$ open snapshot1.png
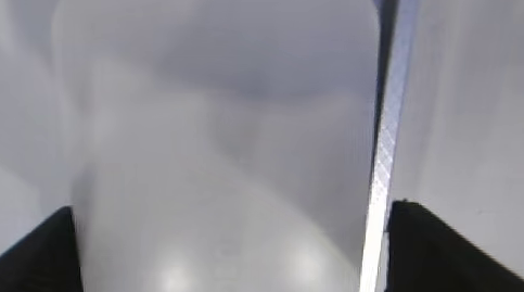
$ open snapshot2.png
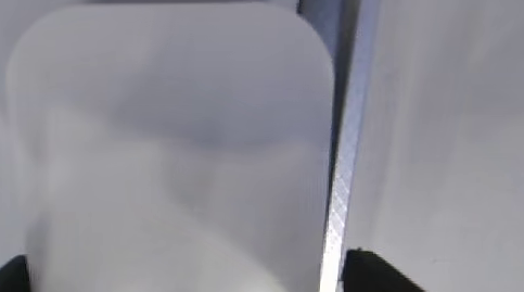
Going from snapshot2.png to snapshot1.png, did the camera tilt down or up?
Down
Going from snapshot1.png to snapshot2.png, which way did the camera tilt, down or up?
Up
